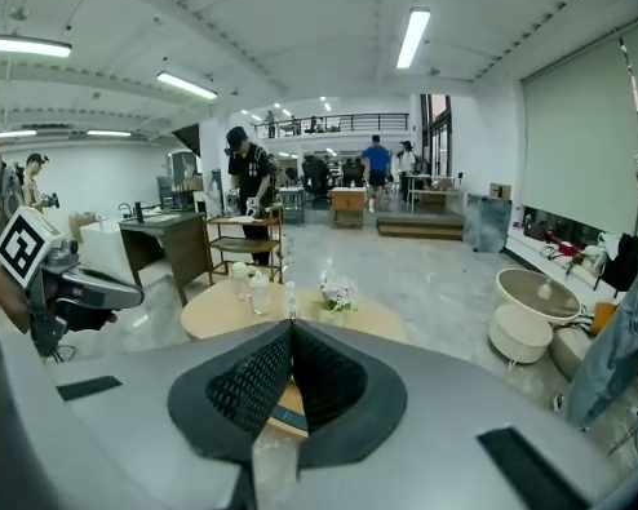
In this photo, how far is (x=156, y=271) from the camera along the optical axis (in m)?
1.989

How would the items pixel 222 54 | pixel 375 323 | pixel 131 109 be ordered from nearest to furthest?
pixel 375 323, pixel 222 54, pixel 131 109

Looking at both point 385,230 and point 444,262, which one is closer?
point 444,262

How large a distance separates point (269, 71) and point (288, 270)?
3158 millimetres

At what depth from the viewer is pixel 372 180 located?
13.223ft

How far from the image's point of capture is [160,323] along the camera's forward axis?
126.5 cm

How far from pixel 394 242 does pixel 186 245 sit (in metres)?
2.762

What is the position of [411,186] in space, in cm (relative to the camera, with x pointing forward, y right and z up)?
(367.8, 191.6, 134.4)

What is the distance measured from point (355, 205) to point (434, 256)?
61.86 inches

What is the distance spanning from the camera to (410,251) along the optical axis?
2.625 m

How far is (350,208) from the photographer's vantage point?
11.241 feet

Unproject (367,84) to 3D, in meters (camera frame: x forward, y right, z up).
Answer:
(2.695, 0.968, 3.002)

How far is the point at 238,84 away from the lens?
98.21 inches

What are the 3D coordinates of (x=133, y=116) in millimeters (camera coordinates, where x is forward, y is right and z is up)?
(2564, -4207, 3045)

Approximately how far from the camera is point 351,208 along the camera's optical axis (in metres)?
3.420

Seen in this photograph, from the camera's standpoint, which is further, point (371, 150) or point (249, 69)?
point (371, 150)

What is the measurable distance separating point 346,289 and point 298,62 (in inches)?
131.03

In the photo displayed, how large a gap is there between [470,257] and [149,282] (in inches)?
158.16

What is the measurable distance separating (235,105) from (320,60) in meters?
2.243

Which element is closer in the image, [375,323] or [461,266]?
[375,323]

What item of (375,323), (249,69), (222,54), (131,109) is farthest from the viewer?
(131,109)

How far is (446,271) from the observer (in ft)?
6.785

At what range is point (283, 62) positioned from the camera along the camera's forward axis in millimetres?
2058
